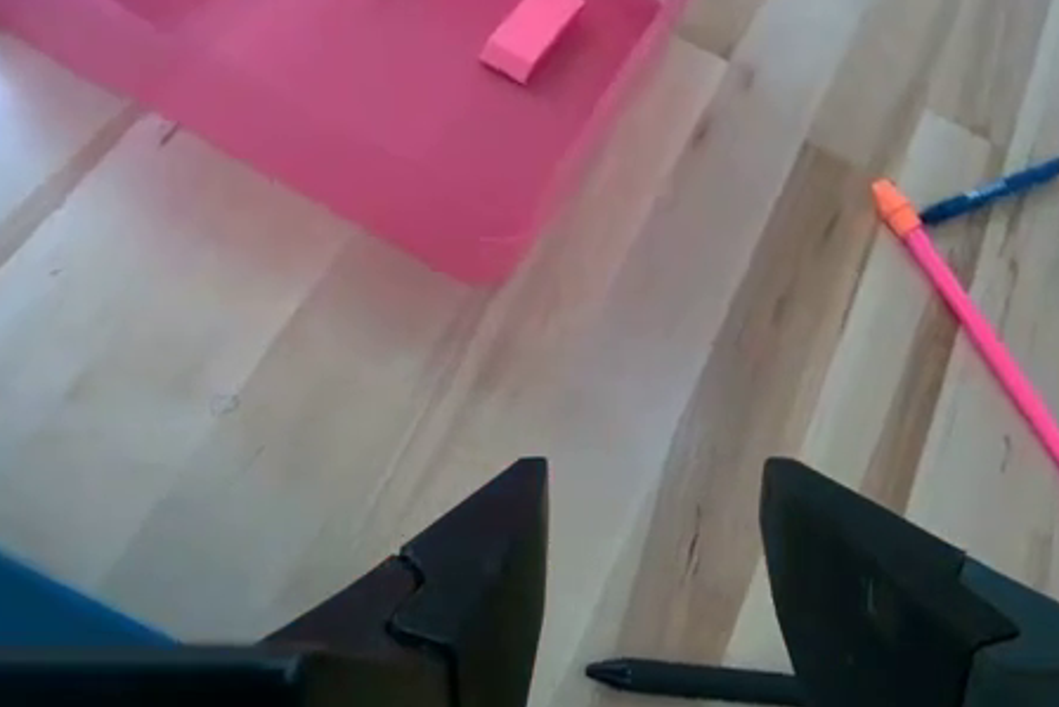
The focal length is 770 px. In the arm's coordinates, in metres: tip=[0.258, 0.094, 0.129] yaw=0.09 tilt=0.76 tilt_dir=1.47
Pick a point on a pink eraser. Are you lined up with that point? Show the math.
Pink eraser: at (533, 27)
Going straight down, the gripper lands at: (551, 602)
Gap right in the picture: about -0.014 m
Gap up in the picture: about 0.224 m
Picture right, in the arm's axes = (cos(yaw), sin(yaw)) = (cos(0.09), sin(0.09)) = (0.996, 0.090)
Picture up, in the arm's axes = (-sin(yaw), cos(yaw)) = (-0.090, 0.996)
Move = gap right * picture right + gap up * picture up = -0.014 * (0.996, 0.090) + 0.224 * (-0.090, 0.996) = (-0.034, 0.222) m
Goal = tip + move = (0.258, 0.094) + (-0.034, 0.222) = (0.224, 0.316) m
Length of the move = sqrt((-0.034)^2 + 0.222^2) = 0.225 m
Lined up (within 0.02 m)? 0.225 >= 0.02, so no
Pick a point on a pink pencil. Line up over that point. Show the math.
Pink pencil: at (894, 211)
Going straight down, the gripper lands at: (551, 602)
Gap right in the picture: about 0.140 m
Gap up in the picture: about 0.156 m
Picture right, in the arm's axes = (cos(yaw), sin(yaw)) = (cos(0.09), sin(0.09)) = (0.996, 0.090)
Picture up, in the arm's axes = (-sin(yaw), cos(yaw)) = (-0.090, 0.996)
Move = gap right * picture right + gap up * picture up = 0.140 * (0.996, 0.090) + 0.156 * (-0.090, 0.996) = (0.125, 0.168) m
Goal = tip + move = (0.258, 0.094) + (0.125, 0.168) = (0.383, 0.262) m
Length of the move = sqrt(0.125^2 + 0.168^2) = 0.209 m
Lined up already (within 0.02 m)? 0.209 >= 0.02, so no
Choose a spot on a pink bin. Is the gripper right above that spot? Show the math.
Pink bin: at (296, 39)
Going straight down, the gripper lands at: (551, 602)
Gap right in the picture: about -0.105 m
Gap up in the picture: about 0.208 m
Picture right, in the arm's axes = (cos(yaw), sin(yaw)) = (cos(0.09), sin(0.09)) = (0.996, 0.090)
Picture up, in the arm's axes = (-sin(yaw), cos(yaw)) = (-0.090, 0.996)
Move = gap right * picture right + gap up * picture up = -0.105 * (0.996, 0.090) + 0.208 * (-0.090, 0.996) = (-0.123, 0.198) m
Goal = tip + move = (0.258, 0.094) + (-0.123, 0.198) = (0.135, 0.292) m
Length of the move = sqrt((-0.123)^2 + 0.198^2) = 0.233 m
Lined up (within 0.02 m)? 0.233 >= 0.02, so no
